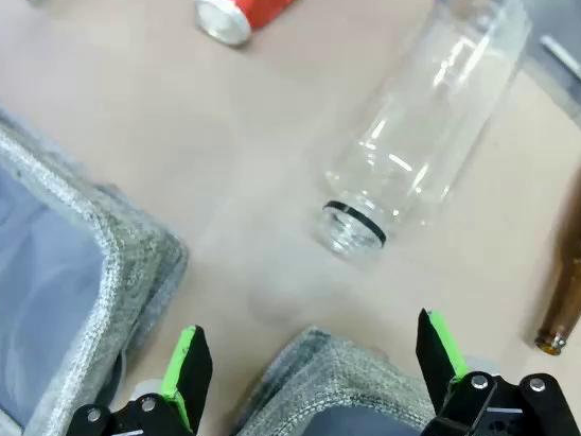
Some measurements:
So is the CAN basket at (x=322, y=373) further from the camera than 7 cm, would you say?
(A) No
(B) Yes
(B)
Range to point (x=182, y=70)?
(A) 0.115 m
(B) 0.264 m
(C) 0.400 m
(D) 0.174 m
(B)
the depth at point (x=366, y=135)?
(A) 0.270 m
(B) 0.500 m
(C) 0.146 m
(A)
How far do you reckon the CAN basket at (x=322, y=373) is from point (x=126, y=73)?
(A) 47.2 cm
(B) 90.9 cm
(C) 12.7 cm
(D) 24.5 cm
(D)
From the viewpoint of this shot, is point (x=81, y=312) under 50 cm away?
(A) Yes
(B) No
(A)
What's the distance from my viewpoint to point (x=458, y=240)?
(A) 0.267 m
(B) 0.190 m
(A)
